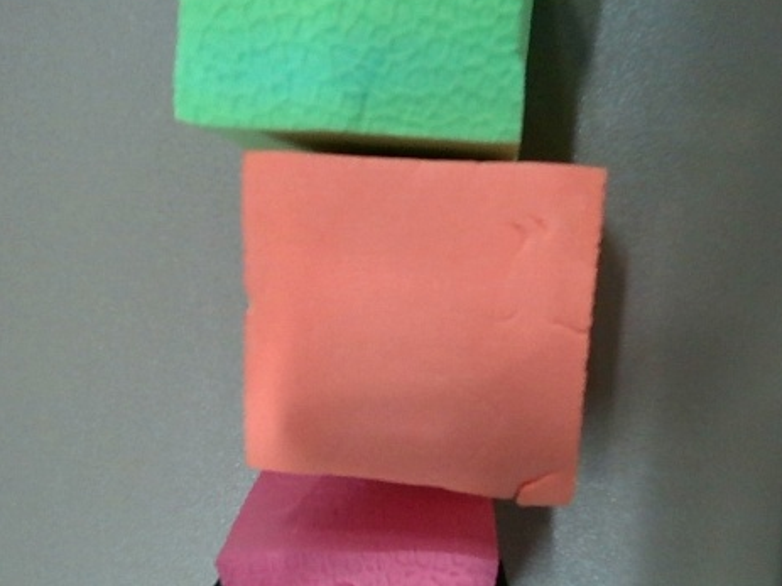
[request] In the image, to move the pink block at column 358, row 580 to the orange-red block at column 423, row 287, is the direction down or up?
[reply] up
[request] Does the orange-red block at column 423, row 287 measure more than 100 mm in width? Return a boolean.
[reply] false
